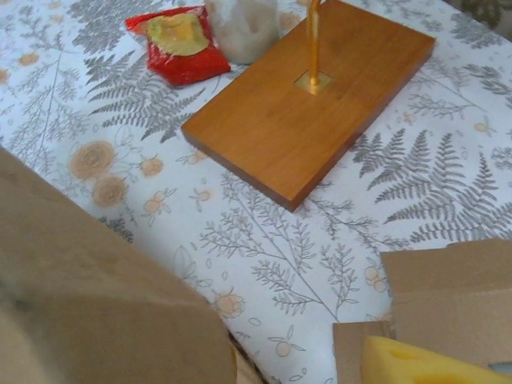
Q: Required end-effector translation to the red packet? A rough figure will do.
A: 105 millimeters left, 59 millimeters up, 285 millimeters forward.
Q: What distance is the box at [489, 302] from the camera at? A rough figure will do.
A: Around 212 millimeters.
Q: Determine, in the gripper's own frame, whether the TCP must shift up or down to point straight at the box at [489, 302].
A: Down.
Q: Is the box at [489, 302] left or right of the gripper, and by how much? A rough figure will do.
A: 116 millimeters right.
